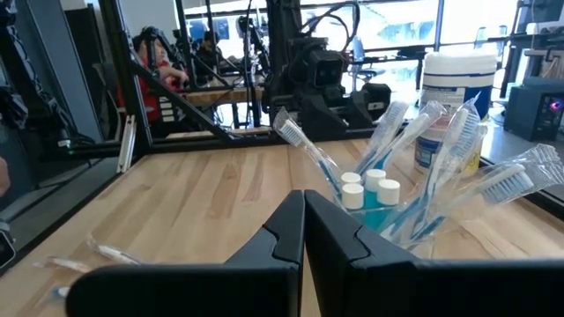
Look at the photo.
[INFO] depth order the spot at (177, 185) vs the spot at (96, 105) - farther: the spot at (96, 105)
[INFO] depth reading for the spot at (487, 57): 44 cm
[INFO] the spot at (81, 31) camera distance: 298 cm
[INFO] excess range of the spot at (56, 72) relative to the spot at (337, 55): 228 cm
[INFO] the spot at (453, 27) observed depth: 382 cm
